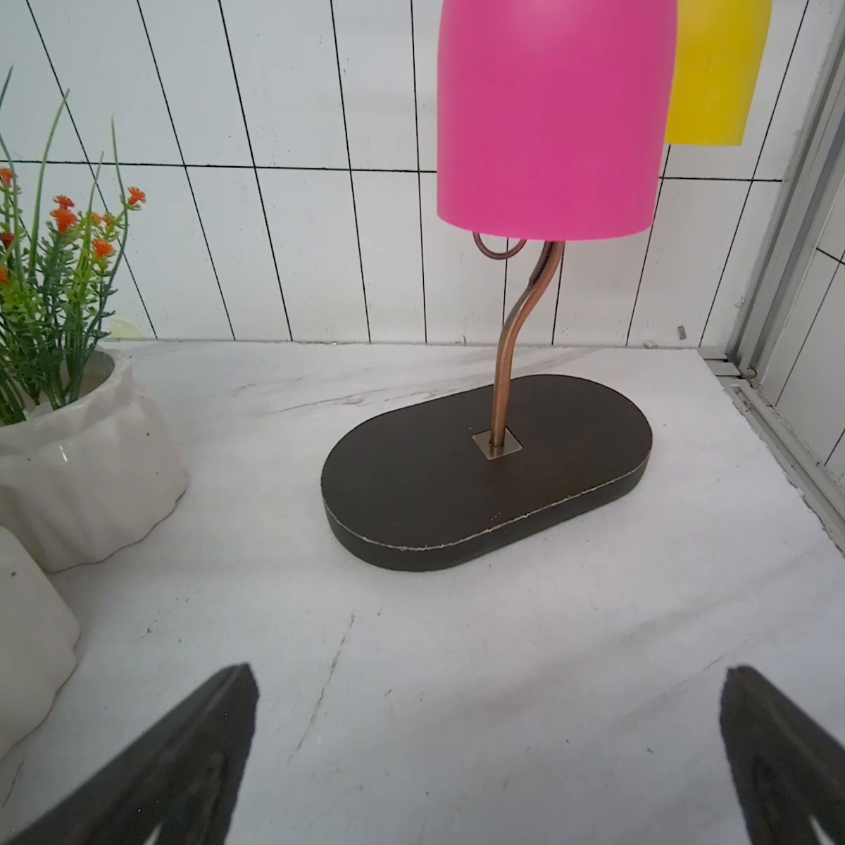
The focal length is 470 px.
What left-right shift would put the TCP in line with the potted gypsophila at column 48, row 435? Report lengths in inches. Reply in plain English.
For the fingers to line up with the potted gypsophila at column 48, row 435, the hand should shift 7.9 in left.
Would the hand remain short of the potted gypsophila at column 48, row 435 following a 2.1 in forward move along its axis? Yes or no?
yes
